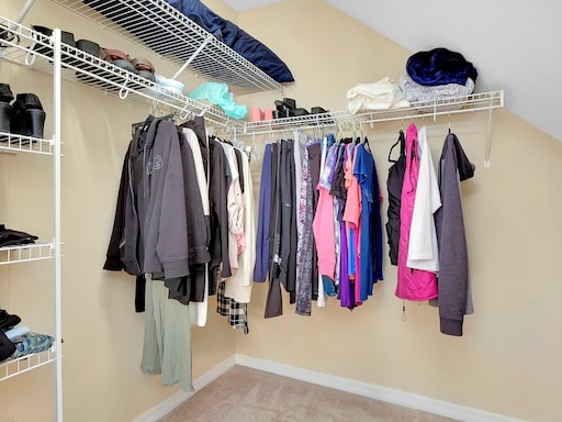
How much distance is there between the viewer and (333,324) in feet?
7.71

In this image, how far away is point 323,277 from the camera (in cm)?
187

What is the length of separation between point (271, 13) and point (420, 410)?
289cm

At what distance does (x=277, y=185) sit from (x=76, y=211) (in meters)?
0.99

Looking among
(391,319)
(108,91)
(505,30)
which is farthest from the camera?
(391,319)

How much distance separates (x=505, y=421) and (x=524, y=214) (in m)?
1.19

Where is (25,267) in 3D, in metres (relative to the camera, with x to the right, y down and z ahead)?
(-1.02, 0.23, 1.44)

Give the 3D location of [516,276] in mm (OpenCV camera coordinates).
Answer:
(1342, 372, 1826)

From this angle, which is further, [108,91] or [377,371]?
[377,371]

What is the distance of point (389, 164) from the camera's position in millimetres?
2116

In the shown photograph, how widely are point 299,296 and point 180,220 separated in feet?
2.63

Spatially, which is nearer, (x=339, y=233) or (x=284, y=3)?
(x=339, y=233)

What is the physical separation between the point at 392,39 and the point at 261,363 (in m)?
2.45

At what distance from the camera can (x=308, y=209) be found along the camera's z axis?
75.2 inches

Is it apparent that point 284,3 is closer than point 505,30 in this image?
No

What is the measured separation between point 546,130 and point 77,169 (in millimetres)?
2375

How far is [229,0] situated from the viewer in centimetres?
249

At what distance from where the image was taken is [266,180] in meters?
2.03

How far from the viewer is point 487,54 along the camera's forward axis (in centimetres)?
158

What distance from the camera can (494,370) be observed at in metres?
1.88

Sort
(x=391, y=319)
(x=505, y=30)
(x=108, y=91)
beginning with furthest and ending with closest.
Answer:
(x=391, y=319) > (x=108, y=91) > (x=505, y=30)

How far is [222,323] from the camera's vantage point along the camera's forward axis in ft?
8.46

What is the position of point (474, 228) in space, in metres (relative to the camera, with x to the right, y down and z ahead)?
(1.15, 0.10, 1.91)
